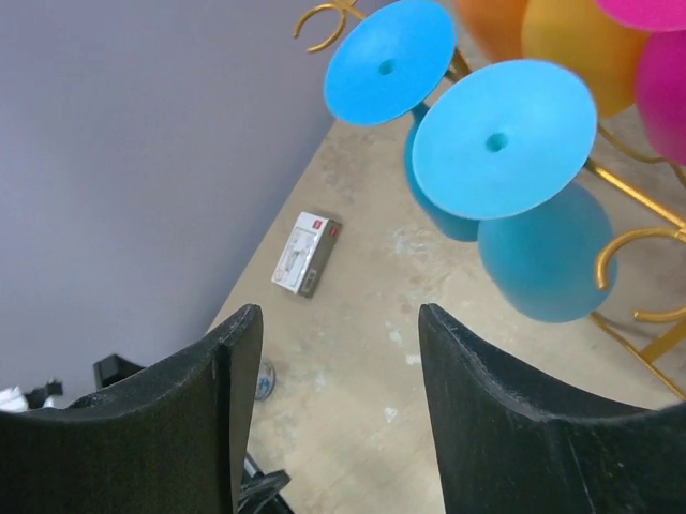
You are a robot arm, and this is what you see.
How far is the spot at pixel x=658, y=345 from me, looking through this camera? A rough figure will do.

approximately 38 centimeters

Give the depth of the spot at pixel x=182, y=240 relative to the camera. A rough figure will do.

approximately 68 centimeters

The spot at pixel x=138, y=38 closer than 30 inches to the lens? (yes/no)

yes

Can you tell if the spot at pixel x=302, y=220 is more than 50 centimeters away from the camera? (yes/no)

yes

